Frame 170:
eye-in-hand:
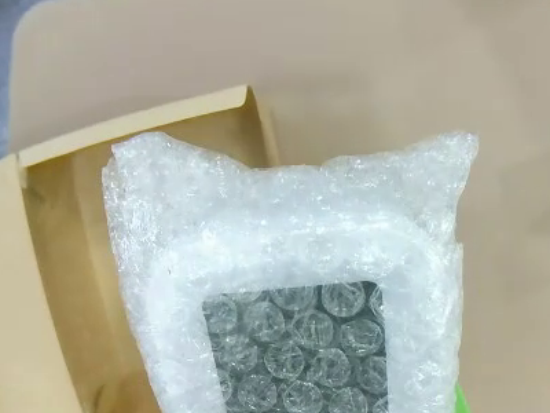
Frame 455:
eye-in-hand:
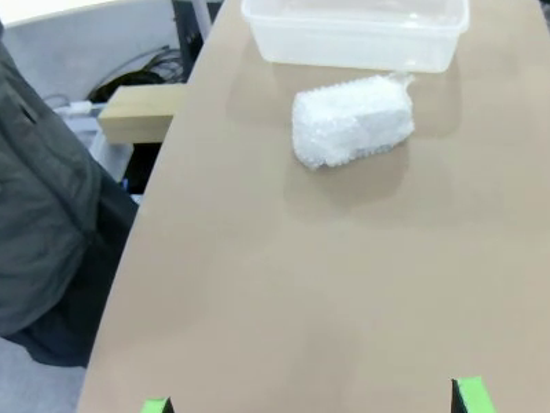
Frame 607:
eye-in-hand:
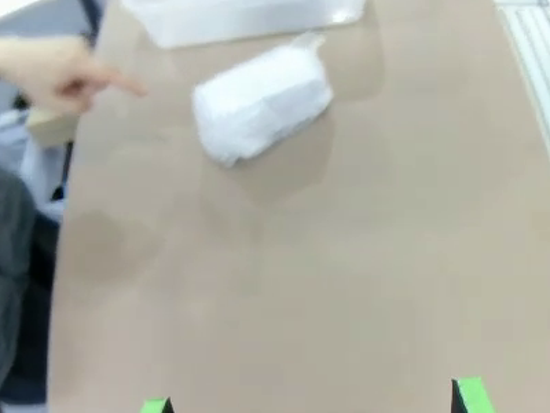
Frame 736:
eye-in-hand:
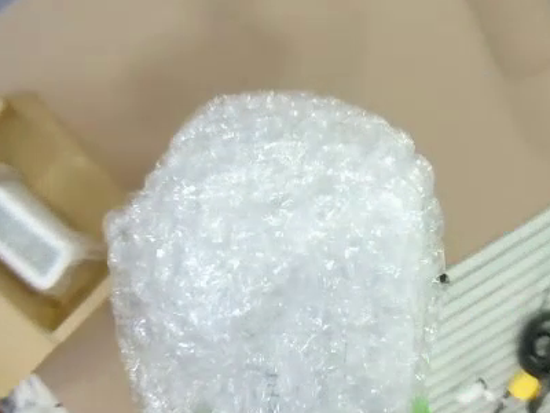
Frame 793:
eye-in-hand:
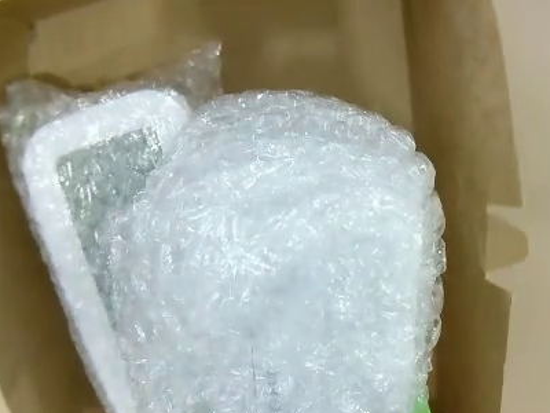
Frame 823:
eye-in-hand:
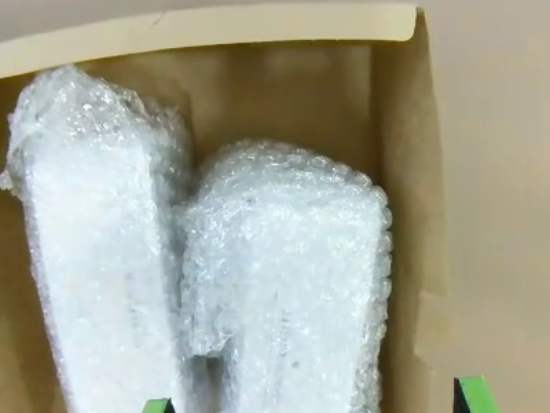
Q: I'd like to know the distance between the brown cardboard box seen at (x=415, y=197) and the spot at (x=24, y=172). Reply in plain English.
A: It's about 15.0 cm.
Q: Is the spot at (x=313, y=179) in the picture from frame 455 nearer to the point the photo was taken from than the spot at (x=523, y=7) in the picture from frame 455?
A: Yes
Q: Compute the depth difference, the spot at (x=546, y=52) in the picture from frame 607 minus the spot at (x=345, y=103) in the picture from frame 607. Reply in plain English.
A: The spot at (x=546, y=52) in the picture from frame 607 is 16.1 cm farther back.
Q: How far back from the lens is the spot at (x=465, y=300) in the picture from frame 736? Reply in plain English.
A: The depth is 83.1 cm.
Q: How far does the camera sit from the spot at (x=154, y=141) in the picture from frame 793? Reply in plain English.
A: I'd estimate 17.5 cm.
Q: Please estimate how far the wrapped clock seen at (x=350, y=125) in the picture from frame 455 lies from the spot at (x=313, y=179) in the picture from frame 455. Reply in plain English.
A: approx 8.9 cm
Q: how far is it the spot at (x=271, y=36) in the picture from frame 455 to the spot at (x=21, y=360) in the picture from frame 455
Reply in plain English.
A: My estimate is 144.8 cm.
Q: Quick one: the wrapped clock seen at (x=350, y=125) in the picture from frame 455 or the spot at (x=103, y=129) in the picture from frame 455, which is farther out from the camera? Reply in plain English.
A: I'd go with the spot at (x=103, y=129) in the picture from frame 455.
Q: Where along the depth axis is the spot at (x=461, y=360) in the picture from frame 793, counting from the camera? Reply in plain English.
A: I'd say 18.9 cm.
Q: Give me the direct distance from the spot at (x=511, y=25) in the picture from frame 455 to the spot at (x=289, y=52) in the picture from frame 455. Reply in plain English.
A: It comes to 41.0 cm.
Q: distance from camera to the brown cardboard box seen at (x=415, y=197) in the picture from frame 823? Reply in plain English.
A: The depth is 18.7 cm.
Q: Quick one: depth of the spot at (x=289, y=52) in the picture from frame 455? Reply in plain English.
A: The spot at (x=289, y=52) in the picture from frame 455 sits about 73.7 cm away.
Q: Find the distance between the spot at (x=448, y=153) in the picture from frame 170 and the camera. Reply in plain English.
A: The camera is 11.4 cm from the spot at (x=448, y=153) in the picture from frame 170.
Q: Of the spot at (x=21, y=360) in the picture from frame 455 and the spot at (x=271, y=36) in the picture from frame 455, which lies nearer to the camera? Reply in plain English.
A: The spot at (x=271, y=36) in the picture from frame 455 is in front.
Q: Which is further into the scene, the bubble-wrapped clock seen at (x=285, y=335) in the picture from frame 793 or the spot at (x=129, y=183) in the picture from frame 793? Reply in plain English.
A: The spot at (x=129, y=183) in the picture from frame 793 is the more distant one.
